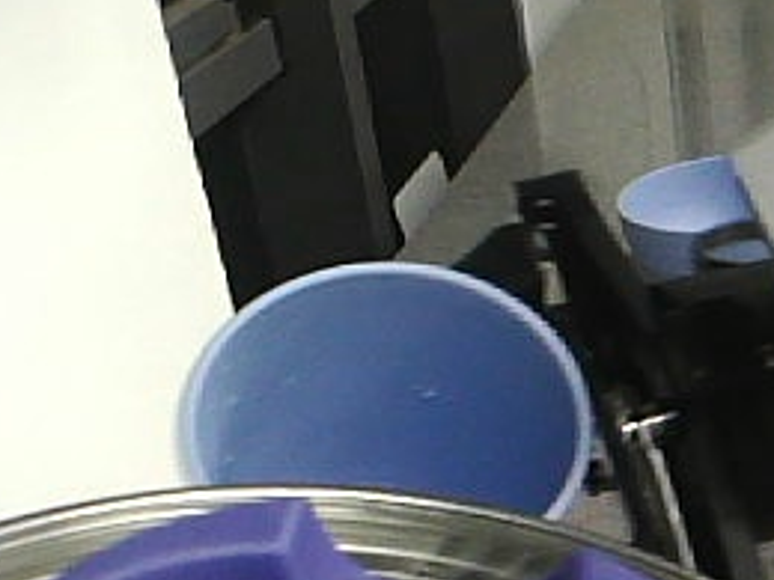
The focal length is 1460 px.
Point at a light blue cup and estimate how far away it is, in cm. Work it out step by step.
Pixel: (370, 373)
Edge pixels: (199, 363), (587, 400)
Size in the image = sqrt((587 - 199)**2 + (400 - 363)**2) = 390 px
Physical size ~ 8.6 cm
Distance = focal length * physical size / size in the image = 1460 * 8.6 / 390 = 32.2 cm
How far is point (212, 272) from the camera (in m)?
0.88
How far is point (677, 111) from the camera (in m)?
1.42
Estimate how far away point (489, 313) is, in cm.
33.5
